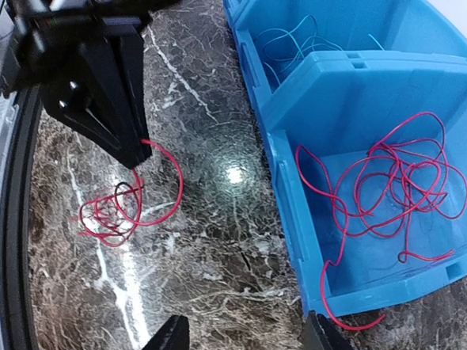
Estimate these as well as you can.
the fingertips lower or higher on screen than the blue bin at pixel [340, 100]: lower
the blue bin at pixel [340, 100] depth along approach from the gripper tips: 134 mm
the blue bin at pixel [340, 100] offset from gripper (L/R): 69 mm right
